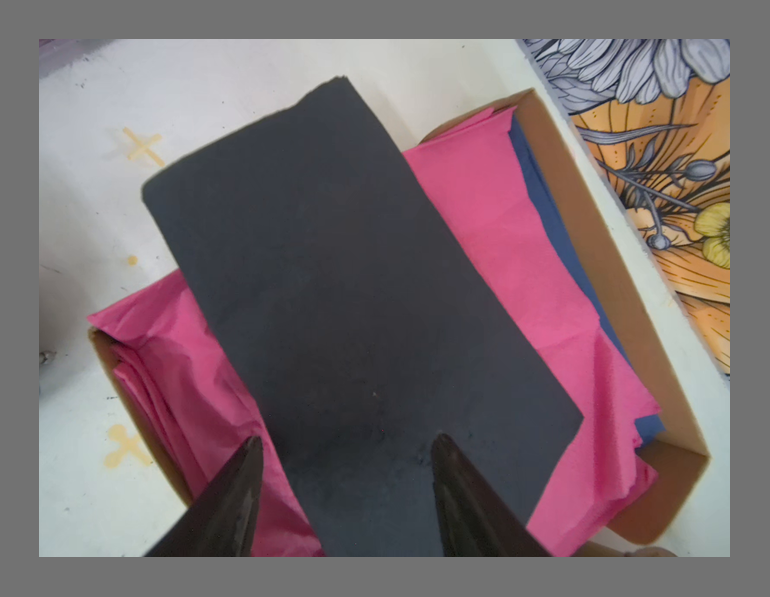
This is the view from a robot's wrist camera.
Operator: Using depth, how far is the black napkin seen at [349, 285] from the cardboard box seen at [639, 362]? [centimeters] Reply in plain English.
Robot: 16.8 cm or so.
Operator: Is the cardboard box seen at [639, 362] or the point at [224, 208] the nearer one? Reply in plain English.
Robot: the point at [224, 208]
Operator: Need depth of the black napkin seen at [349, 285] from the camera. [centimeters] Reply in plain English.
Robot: Depth: 11.9 cm.
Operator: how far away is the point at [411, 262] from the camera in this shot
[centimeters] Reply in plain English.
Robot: It's 13.1 cm away.
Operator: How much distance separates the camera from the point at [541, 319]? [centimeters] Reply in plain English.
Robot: The point at [541, 319] sits about 16.2 cm away.
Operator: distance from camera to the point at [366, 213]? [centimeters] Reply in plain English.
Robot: That's 12.4 cm.
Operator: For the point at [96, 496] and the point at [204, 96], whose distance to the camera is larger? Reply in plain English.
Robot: That's the point at [204, 96].
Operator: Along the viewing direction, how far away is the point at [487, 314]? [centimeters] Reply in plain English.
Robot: I'd estimate 14.5 cm.
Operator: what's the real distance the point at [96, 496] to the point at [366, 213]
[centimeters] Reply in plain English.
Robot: Around 17.1 cm, point to point.
